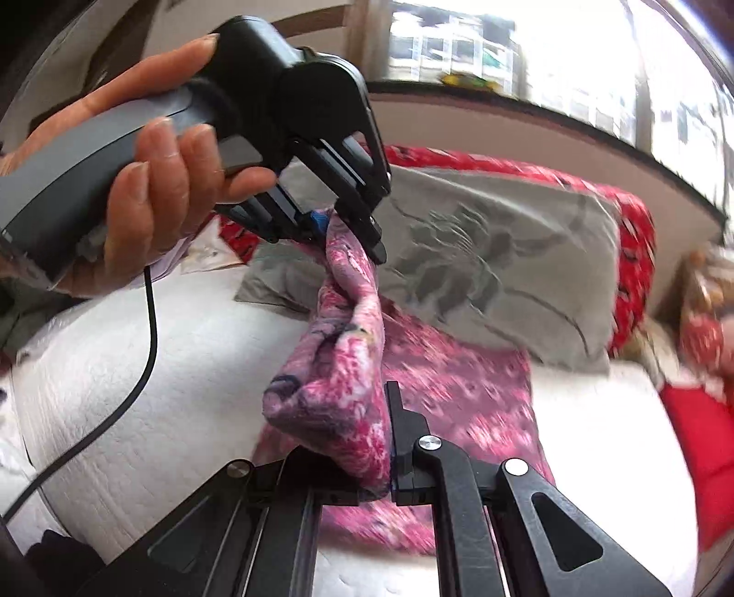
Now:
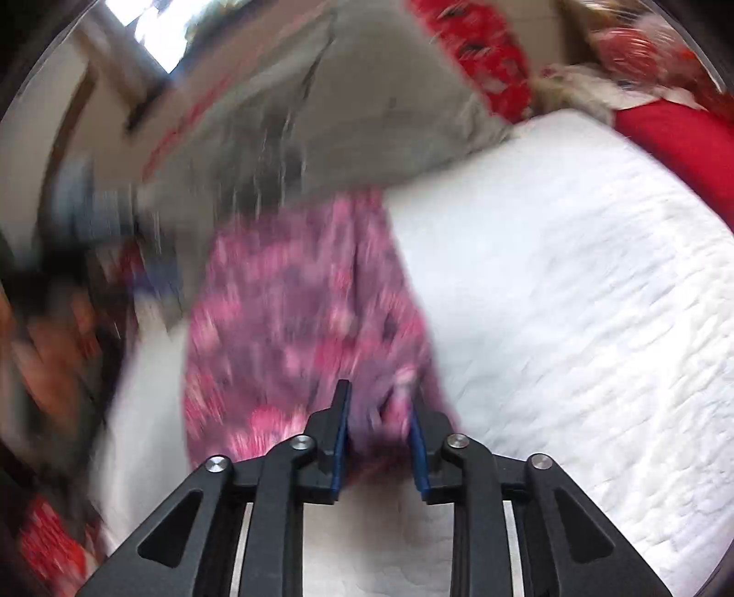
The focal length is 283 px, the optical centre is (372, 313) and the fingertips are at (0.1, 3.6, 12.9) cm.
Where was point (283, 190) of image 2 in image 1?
[464, 304]
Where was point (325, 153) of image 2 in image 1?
[514, 306]
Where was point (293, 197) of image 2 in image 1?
[467, 316]
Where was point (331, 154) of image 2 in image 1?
[517, 310]
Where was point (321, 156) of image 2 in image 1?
[509, 305]
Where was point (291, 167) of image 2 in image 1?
[484, 293]
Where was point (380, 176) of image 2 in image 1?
[532, 350]
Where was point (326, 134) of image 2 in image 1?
[524, 293]
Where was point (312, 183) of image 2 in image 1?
[489, 319]
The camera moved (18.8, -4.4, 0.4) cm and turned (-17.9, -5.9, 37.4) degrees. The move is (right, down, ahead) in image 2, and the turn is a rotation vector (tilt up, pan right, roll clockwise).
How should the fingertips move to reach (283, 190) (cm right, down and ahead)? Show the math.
Match in image 1: (464, 304)
Lens distortion: too large to triangulate
Estimated depth ≈ 29.5 cm
Right of the camera ≈ -10.3 cm
Down from the camera ≈ -14.3 cm
Offset = (right, down, depth) - fingertips = (-10.3, -14.3, 29.5) - (0.1, 3.6, 12.9) = (-10.4, -17.9, 16.6) cm
Between the fingers? no
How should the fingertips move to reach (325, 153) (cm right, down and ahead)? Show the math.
Match in image 1: (514, 306)
Lens distortion: too large to triangulate
Estimated depth ≈ 27.0 cm
Right of the camera ≈ -5.0 cm
Down from the camera ≈ -17.5 cm
Offset = (right, down, depth) - fingertips = (-5.0, -17.5, 27.0) - (0.1, 3.6, 12.9) = (-5.1, -21.1, 14.1) cm
Between the fingers? no
